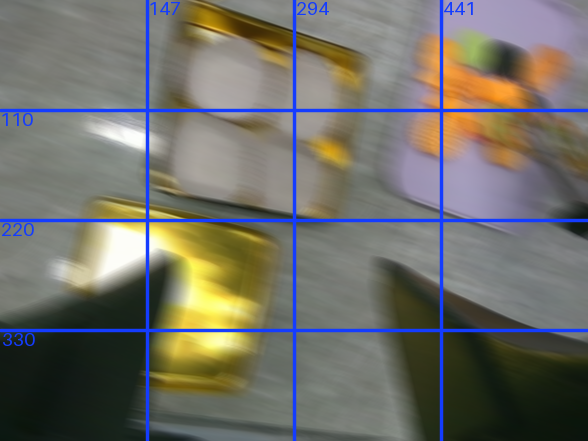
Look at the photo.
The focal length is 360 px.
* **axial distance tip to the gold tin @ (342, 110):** 244 mm.
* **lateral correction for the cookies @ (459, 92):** Right.
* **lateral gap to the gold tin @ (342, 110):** Right 54 mm.
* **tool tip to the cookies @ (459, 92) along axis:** 313 mm.
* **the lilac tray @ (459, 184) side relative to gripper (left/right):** Right.
